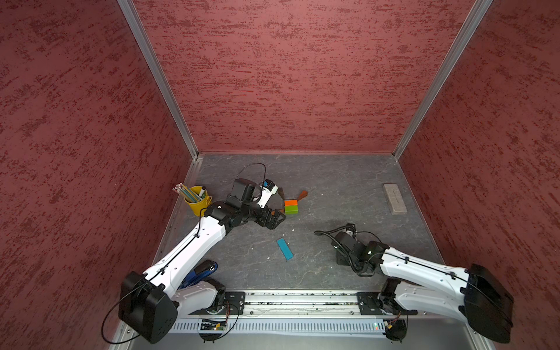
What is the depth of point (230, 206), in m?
0.607
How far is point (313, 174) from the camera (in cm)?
114.3
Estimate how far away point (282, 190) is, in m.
1.052
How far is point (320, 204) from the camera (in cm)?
102.5
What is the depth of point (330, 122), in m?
1.090
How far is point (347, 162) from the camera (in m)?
1.198
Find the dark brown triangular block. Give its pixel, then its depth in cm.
(281, 193), 103.5 cm
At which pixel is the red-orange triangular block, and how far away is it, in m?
(304, 193), 1.038 m
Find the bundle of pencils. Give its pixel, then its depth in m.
(188, 194), 0.891 m
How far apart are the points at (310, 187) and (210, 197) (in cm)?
48.3
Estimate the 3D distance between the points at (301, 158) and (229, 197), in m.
0.679
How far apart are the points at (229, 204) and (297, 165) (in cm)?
62.7
